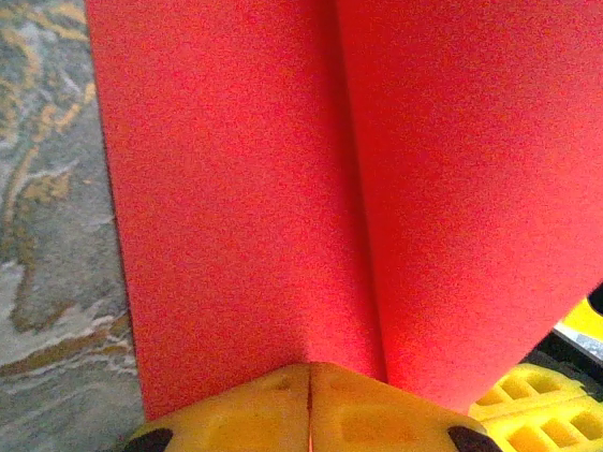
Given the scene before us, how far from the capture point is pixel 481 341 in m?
0.090

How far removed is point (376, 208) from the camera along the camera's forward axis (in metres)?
0.089

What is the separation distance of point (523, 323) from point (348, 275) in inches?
1.46

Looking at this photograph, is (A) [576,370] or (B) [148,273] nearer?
(B) [148,273]

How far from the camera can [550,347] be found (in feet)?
0.587

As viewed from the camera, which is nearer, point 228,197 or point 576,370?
point 228,197

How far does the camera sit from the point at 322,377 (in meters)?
0.080

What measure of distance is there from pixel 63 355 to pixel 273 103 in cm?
4.7

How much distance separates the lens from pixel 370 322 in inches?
4.00

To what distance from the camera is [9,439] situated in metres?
0.051

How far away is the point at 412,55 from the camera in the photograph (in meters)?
0.071

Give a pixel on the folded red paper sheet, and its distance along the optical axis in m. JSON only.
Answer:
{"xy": [361, 162], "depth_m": 0.087}

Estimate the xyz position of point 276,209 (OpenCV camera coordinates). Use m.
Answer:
(-0.004, -0.003, 0.073)

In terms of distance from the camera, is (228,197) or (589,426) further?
(589,426)

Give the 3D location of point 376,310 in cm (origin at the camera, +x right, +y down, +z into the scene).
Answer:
(1.8, 2.1, 10.2)

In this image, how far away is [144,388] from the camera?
2.48 inches

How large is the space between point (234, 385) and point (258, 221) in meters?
0.030
